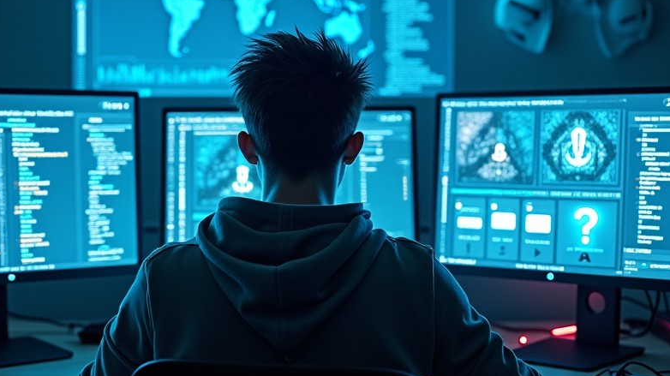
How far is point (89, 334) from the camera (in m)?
1.783
